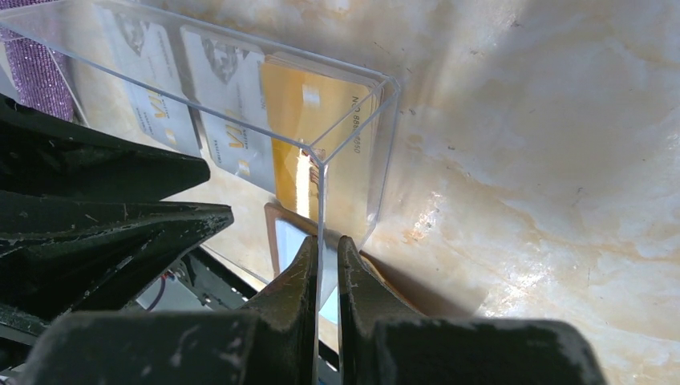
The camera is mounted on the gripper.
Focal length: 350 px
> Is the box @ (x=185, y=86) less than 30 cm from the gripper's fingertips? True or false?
true
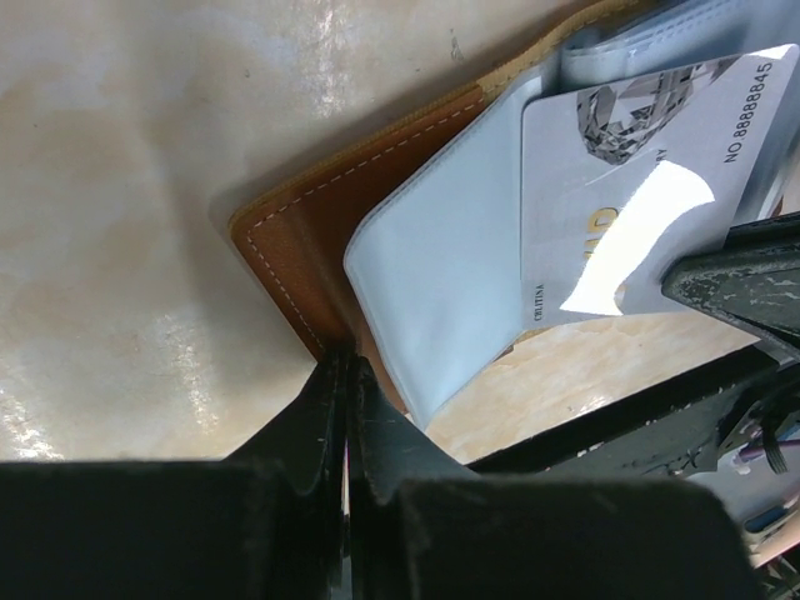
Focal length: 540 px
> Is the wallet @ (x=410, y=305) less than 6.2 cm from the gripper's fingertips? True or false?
true
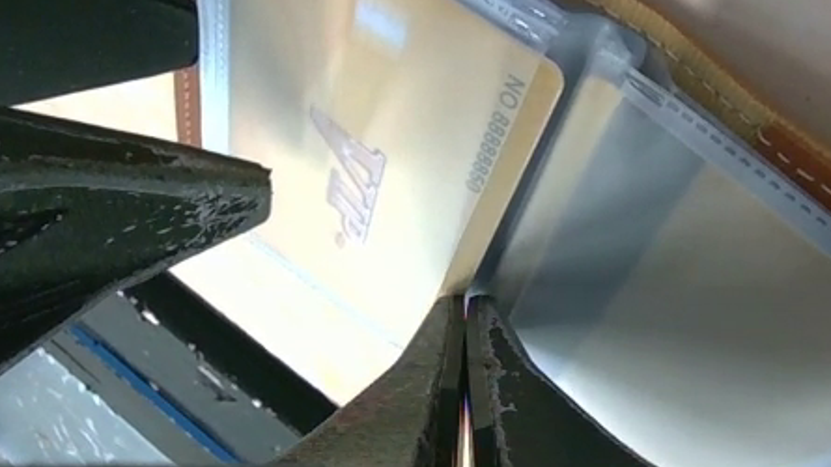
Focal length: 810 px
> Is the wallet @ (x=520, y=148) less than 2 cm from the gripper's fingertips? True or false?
false
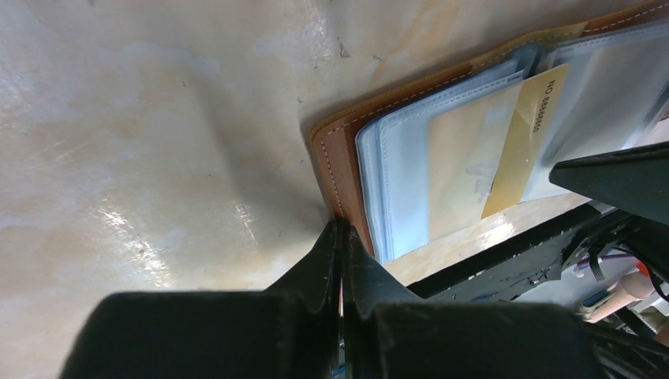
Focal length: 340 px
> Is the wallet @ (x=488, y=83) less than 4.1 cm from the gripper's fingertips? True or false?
false
